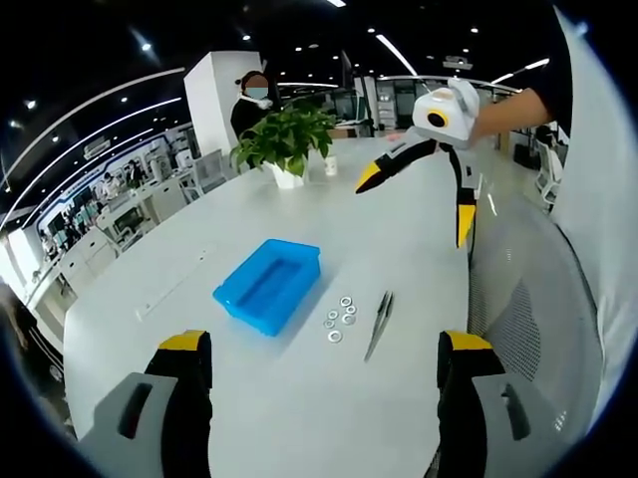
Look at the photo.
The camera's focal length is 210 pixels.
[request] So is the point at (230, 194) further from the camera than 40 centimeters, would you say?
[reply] yes
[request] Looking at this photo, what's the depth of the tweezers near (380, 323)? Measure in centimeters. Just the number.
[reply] 27.6
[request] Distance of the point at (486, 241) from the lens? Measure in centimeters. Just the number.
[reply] 31.6
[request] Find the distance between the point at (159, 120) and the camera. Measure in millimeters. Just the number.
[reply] 3590
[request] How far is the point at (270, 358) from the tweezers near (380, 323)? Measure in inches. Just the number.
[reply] 6.4
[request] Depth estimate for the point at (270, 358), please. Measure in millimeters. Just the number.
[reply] 253
